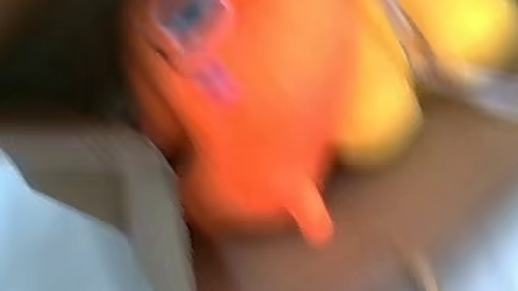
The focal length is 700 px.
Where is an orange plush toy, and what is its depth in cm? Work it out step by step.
Location: (241, 16)
Edge pixels: (131, 78), (352, 75)
Apparent span = √((352 - 131)² + (78 - 75)²) = 221 px
Real span ≈ 6.3 cm
Depth = focal length · real span / apparent span = 700 · 6.3 / 221 = 20.0 cm
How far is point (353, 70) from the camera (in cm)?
20.3
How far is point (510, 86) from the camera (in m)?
0.221
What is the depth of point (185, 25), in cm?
18.8
